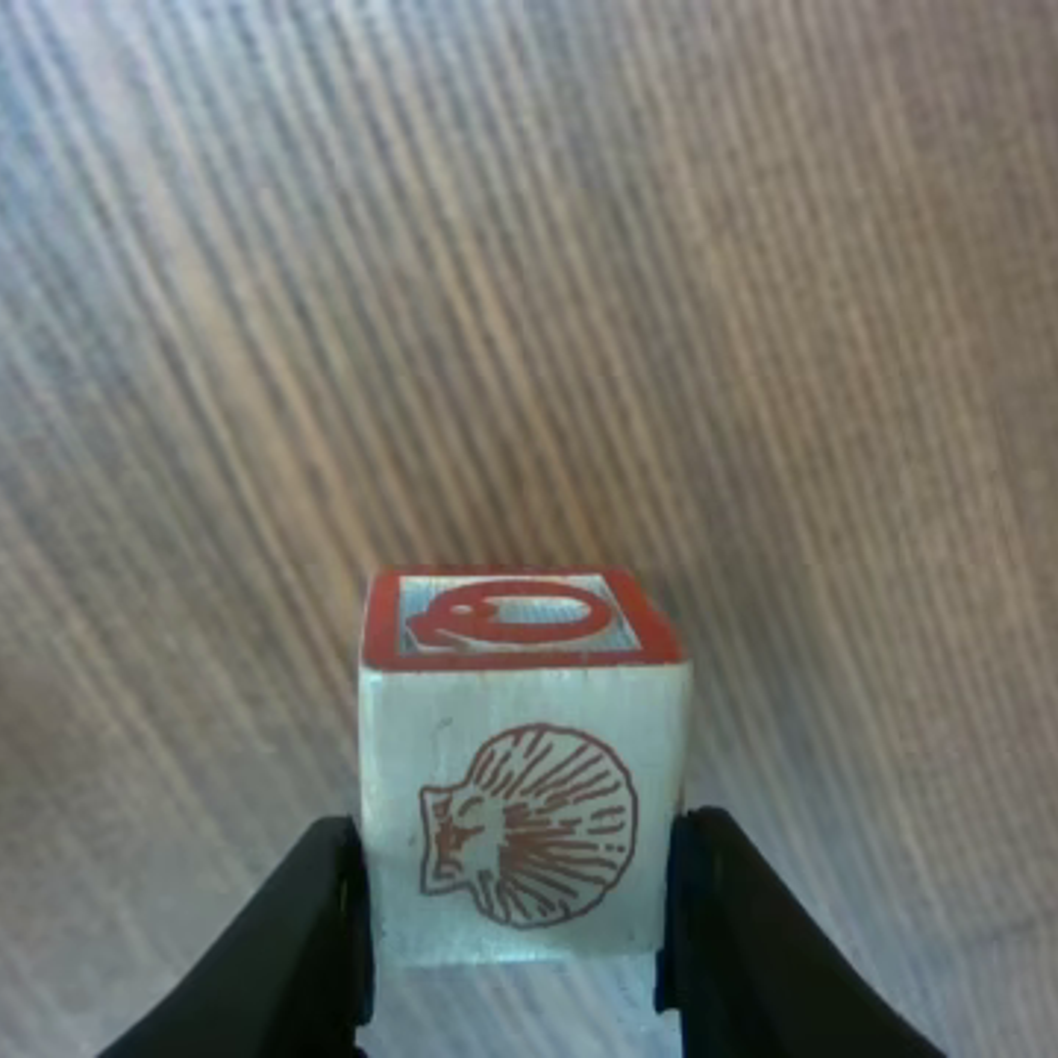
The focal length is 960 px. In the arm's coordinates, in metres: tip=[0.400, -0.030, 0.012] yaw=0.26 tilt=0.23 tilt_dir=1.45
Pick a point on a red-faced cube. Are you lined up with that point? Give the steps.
Red-faced cube: at (527, 674)
Spot straight below the gripper: (517, 867)
Offset right in the image: about 0.001 m
Offset up in the image: about 0.023 m
Image right, in the arm's axes = (cos(yaw), sin(yaw)) = (cos(0.26), sin(0.26)) = (0.966, 0.257)
Image up, in the arm's axes = (-sin(yaw), cos(yaw)) = (-0.257, 0.966)
Move = offset right * image right + offset up * image up = 0.001 * (0.966, 0.257) + 0.023 * (-0.257, 0.966) = (-0.005, 0.022) m
Goal = tip + move = (0.400, -0.030) + (-0.005, 0.022) = (0.395, -0.008) m
Distance to move = sqrt((-0.005)^2 + 0.022^2) = 0.023 m
Lined up (within 0.02 m)? 0.023 >= 0.02, so no
